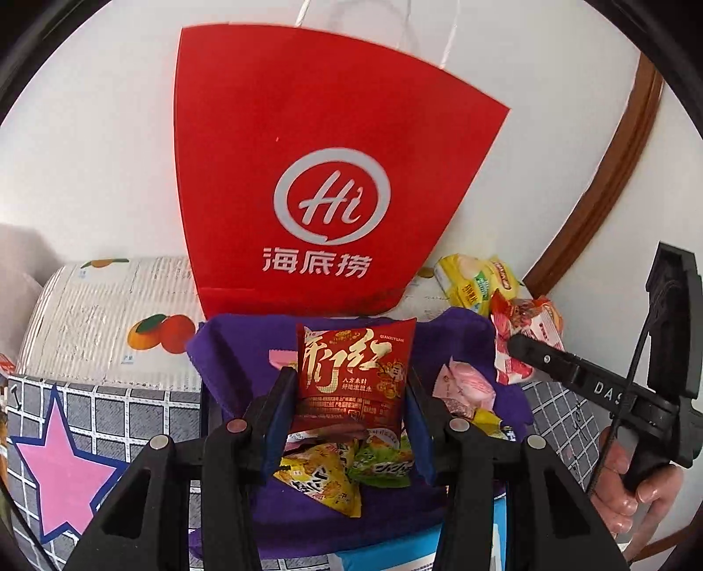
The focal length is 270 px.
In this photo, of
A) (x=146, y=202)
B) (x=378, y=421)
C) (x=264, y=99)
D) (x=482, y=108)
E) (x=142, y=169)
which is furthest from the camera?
(x=146, y=202)

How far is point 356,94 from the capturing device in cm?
12.3

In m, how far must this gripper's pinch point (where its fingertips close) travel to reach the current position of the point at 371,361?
0.032

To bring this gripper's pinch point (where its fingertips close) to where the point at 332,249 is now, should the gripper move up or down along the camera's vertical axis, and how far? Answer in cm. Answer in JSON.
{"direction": "up", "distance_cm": 8.2}

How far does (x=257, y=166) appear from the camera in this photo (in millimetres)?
151

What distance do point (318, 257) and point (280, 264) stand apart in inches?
1.31

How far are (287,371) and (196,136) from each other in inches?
5.76

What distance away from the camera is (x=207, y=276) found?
0.222 meters

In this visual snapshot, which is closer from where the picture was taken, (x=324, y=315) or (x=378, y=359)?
(x=378, y=359)

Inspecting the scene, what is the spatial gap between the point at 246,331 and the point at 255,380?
0.047m

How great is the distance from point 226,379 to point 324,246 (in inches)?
5.44

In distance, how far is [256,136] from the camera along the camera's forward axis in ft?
0.439

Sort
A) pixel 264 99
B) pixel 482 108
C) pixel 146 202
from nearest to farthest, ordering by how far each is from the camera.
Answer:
pixel 264 99 → pixel 482 108 → pixel 146 202

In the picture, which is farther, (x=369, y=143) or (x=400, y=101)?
(x=369, y=143)

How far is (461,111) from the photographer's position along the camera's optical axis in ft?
0.452

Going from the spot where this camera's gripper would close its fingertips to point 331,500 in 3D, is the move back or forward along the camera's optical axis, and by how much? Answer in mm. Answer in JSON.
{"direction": "forward", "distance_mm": 33}

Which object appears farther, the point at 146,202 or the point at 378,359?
the point at 146,202

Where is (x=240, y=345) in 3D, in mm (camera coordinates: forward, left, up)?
(235, 98, -37)

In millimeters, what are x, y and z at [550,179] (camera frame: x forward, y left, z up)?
(348, -370, 229)

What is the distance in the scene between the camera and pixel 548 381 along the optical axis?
145mm

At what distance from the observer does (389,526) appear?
16.9 centimetres

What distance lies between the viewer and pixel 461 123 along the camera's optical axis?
0.145 metres

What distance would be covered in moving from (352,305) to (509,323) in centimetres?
16.2

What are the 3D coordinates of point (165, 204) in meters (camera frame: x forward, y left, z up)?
(0.252, 0.214, 0.119)

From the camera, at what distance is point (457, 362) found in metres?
0.283

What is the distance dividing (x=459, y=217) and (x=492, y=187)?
7.6cm

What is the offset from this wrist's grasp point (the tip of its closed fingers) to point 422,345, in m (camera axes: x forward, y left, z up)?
(0.167, -0.086, -0.011)
